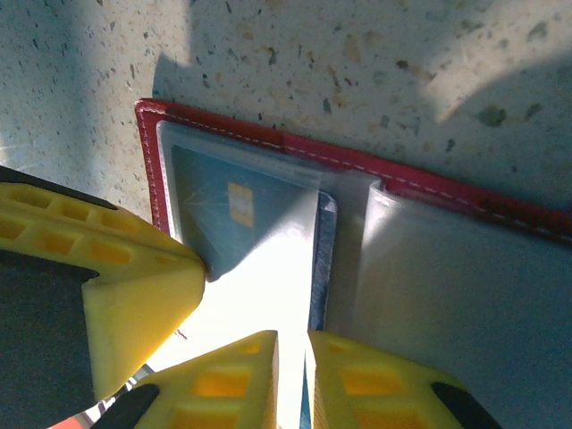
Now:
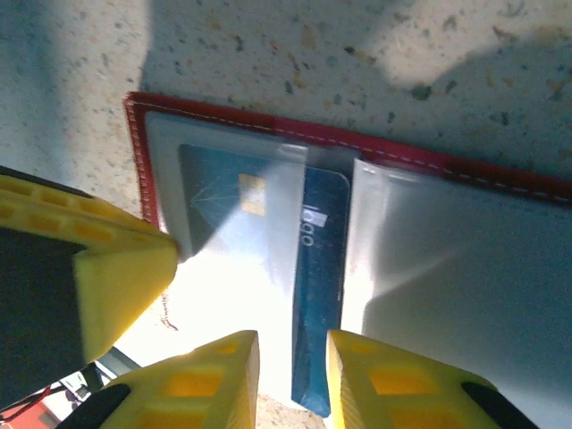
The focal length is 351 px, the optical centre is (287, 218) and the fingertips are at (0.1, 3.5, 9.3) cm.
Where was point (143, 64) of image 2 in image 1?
[170, 76]
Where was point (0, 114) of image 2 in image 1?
[36, 122]
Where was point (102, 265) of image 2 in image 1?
[116, 295]
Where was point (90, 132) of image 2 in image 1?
[117, 144]
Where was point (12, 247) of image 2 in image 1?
[16, 276]
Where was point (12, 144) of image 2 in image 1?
[47, 152]
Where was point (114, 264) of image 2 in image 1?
[131, 293]
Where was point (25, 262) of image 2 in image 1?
[30, 292]
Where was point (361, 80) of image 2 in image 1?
[415, 100]
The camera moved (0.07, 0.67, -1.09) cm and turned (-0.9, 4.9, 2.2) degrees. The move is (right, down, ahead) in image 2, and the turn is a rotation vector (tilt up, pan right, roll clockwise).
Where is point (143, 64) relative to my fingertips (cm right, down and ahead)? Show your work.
Same point in image 1: (170, 76)
Lens distortion: small
With the camera's turn undone = (170, 76) rotated by (0.9, -4.9, -2.2) degrees = (129, 70)
Disparity in x = 129 - 143 = -14 px
Pixels from centre = 129 - 287 = -158 px
Depth = (focal length × move right - pixels from centre × move ahead) / disparity = (351 × 0.07 - (-158) × (-1.09)) / (-14) = (24.57 - 172.22) / (-14) = -147.65 / (-14) = 10.5 cm
Right of the camera = (x - centre x) × depth / focal length = (143 - 287) × 10.5 / 351 = -4.3 cm
Down from the camera = (y - centre y) × depth / focal length = (64 - 218) × 10.5 / 351 = -4.6 cm
From the fingertips = (right, down, depth) - fingertips = (-4.3, -4.6, 10.5) - (0.1, 3.5, 9.3) = (-4.4, -8.1, 1.2) cm
If I closed now, would that point be between the fingertips? no
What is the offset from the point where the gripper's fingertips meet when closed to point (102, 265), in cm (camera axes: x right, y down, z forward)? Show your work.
Same point in image 1: (116, 295)
Lens distortion: small
With the camera's turn undone = (116, 295) rotated by (0.9, -4.9, -2.2) degrees = (81, 300)
Disparity in y = 300 - 265 = 35 px
Pixels from centre = 300 - 218 = 82 px
Depth = (focal length × move down - pixels from centre × move ahead) / disparity = (351 × 0.67 - 82 × (-1.09)) / 35 = (235.17 - (-89.38)) / 35 = 324.55 / 35 = 9.3 cm
Right of the camera = (x - centre x) × depth / focal length = (102 - 287) × 9.3 / 351 = -4.9 cm
Down from the camera = (y - centre y) × depth / focal length = (265 - 218) × 9.3 / 351 = 1.2 cm
From the fingertips = (right, down, depth) - fingertips = (-4.9, 1.2, 9.3) - (0.1, 3.5, 9.3) = (-5.0, -2.3, 0.0) cm
If I closed now, would that point be between the fingertips? no
